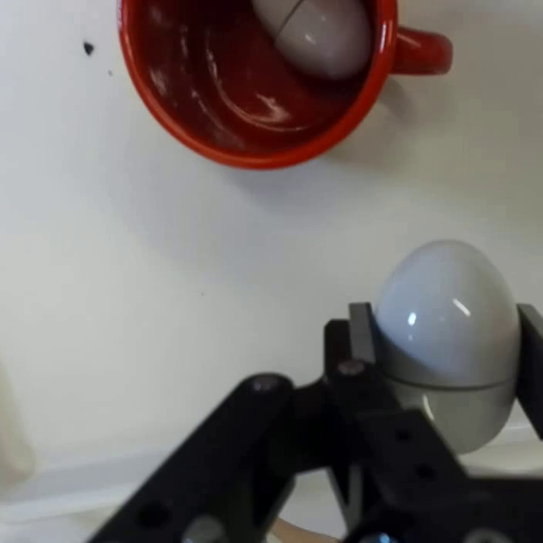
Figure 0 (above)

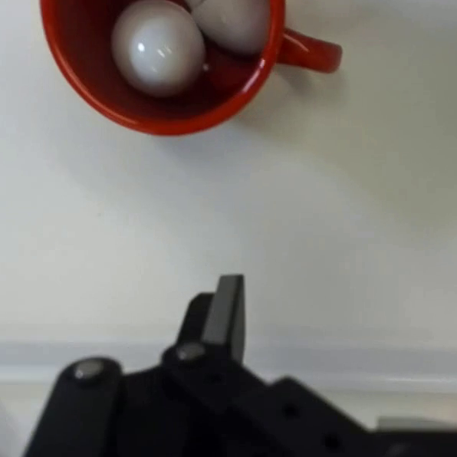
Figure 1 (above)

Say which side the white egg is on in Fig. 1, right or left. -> Left.
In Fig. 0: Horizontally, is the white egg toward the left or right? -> Right.
